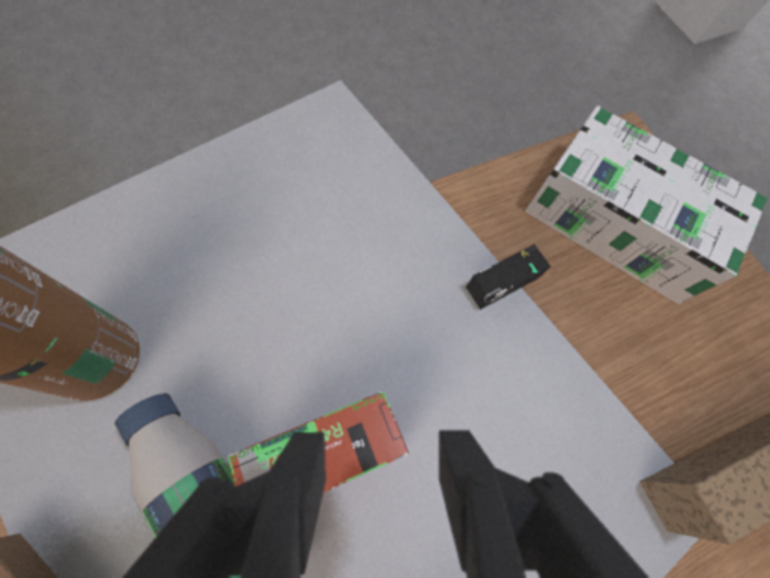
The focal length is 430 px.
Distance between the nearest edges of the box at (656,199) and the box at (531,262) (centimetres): 3.8
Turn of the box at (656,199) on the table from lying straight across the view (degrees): 35
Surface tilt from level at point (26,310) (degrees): 90
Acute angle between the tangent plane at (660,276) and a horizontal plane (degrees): 90
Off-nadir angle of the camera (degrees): 22
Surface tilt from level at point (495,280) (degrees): 0
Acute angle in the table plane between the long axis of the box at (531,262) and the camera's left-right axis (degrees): 29
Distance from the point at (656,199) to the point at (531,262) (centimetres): 9.1
